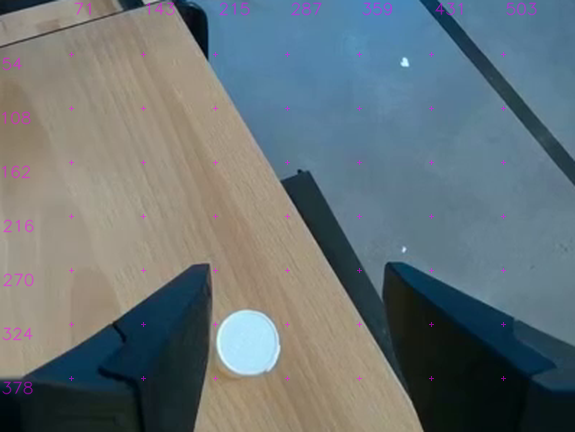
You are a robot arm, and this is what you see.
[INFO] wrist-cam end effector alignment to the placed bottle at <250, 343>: Left 15mm / down 67mm.
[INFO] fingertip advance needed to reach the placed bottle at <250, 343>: 64mm.
